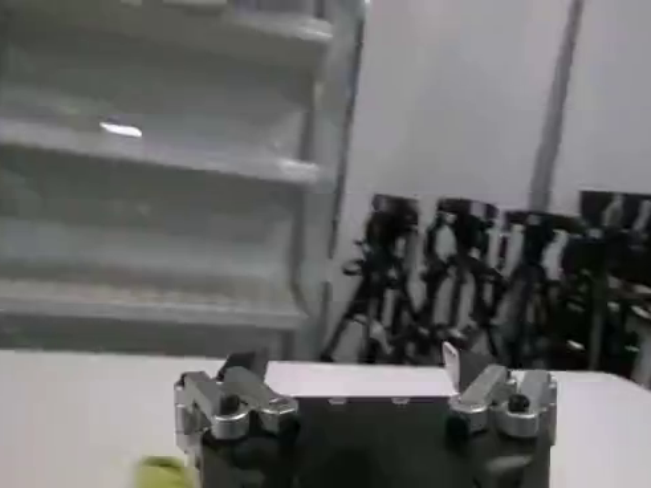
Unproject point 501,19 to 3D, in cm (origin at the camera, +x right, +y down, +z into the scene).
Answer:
(71.3, -90.8, 175.5)

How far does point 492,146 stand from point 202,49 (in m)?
1.198

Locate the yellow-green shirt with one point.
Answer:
(158,471)

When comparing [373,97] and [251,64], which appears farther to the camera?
[373,97]

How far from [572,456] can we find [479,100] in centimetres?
159.2

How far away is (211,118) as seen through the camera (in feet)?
4.588

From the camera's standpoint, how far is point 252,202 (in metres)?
1.404

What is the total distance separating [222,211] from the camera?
138.6 centimetres

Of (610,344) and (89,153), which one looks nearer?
(89,153)

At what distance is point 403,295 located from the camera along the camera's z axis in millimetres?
1160

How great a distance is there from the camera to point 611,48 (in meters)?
1.876

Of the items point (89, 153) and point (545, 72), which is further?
point (545, 72)

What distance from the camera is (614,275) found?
143.2 centimetres

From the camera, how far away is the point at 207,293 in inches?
45.69

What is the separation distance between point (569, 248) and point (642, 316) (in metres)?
0.384

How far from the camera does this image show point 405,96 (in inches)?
66.72

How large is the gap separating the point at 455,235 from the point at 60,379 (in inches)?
45.47

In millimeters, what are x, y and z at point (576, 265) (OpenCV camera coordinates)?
(913, 80, 1568)
